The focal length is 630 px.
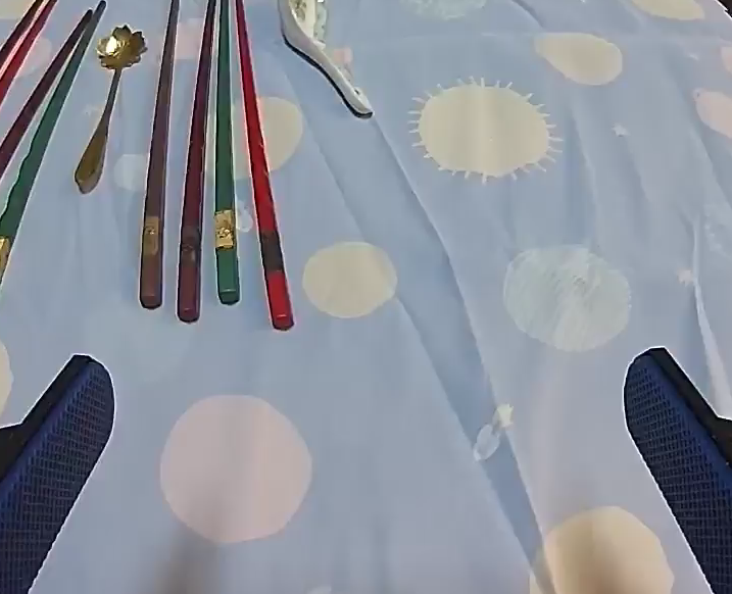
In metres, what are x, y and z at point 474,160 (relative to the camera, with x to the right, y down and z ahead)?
(0.046, -0.058, 0.264)

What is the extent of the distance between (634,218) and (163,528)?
0.688 feet

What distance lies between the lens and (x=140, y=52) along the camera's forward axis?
31.2cm

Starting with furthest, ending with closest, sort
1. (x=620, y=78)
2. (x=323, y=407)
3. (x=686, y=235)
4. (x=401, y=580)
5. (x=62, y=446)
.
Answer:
(x=620, y=78) → (x=686, y=235) → (x=323, y=407) → (x=401, y=580) → (x=62, y=446)

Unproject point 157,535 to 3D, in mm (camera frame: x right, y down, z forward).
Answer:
(-61, 73, 173)

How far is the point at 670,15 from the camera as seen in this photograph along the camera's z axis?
343 millimetres

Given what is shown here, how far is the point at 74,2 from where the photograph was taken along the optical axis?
13.84 inches

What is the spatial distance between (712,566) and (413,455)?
0.12 meters

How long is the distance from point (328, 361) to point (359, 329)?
0.054 ft

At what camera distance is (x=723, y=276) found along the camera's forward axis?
22.6cm

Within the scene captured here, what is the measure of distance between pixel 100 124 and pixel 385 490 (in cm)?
21.4

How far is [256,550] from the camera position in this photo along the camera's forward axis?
172 millimetres

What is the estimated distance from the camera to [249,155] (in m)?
0.26

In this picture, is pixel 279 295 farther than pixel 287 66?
No

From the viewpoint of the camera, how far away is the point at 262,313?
21.9 cm

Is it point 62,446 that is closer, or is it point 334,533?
point 62,446

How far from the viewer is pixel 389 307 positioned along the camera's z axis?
0.725 feet
